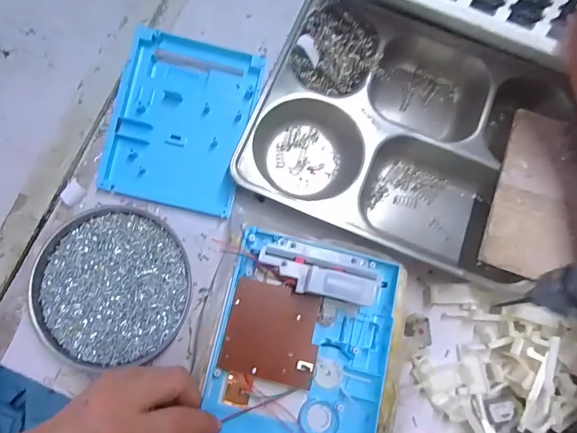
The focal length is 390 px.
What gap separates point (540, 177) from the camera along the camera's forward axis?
363 millimetres

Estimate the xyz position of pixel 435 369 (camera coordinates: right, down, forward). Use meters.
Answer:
(0.128, 0.135, 0.355)

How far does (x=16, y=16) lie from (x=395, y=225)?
0.438m

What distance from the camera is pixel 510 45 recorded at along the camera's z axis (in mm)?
348

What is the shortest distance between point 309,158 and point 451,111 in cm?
15.3

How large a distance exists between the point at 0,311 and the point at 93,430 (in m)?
0.160

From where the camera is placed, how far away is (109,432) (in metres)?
0.240

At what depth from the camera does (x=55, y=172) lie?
351 mm

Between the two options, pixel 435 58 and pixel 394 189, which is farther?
pixel 435 58

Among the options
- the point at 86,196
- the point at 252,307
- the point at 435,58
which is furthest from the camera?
the point at 435,58

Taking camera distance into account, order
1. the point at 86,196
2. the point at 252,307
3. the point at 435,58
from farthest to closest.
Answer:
the point at 435,58
the point at 86,196
the point at 252,307

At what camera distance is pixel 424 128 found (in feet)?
1.324

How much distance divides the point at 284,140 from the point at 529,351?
275 millimetres

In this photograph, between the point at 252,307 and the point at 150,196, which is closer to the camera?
the point at 252,307

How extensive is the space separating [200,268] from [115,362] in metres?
0.107

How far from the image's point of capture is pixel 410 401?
34.9cm

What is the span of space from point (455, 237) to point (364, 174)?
0.110 metres

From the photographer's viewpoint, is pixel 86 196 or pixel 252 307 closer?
pixel 252 307

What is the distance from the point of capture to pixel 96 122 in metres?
0.369

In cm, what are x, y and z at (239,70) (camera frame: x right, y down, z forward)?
(-5.0, -14.3, 38.3)

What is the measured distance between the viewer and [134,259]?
341 millimetres

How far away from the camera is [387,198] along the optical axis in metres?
0.385

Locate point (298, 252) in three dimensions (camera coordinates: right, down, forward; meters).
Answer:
(0.007, 0.029, 0.315)
